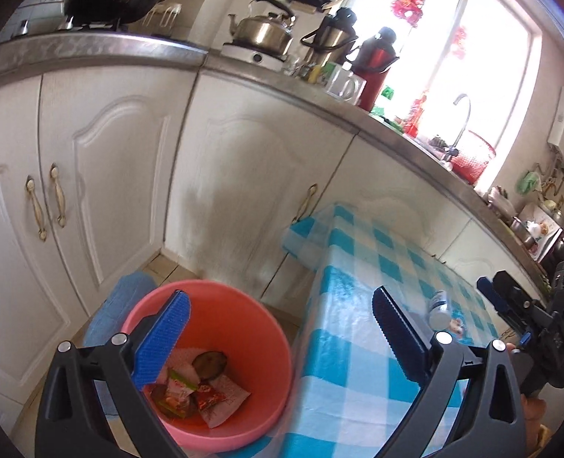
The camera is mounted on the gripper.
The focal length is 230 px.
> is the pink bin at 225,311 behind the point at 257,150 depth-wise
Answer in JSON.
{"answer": false}
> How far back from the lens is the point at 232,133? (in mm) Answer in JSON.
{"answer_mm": 520}
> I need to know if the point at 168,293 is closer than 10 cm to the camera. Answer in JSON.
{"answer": false}
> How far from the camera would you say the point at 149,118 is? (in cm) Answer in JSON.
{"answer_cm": 40.0}
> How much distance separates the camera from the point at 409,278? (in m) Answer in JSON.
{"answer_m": 0.385}
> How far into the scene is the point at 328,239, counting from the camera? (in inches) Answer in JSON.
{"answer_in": 15.4}
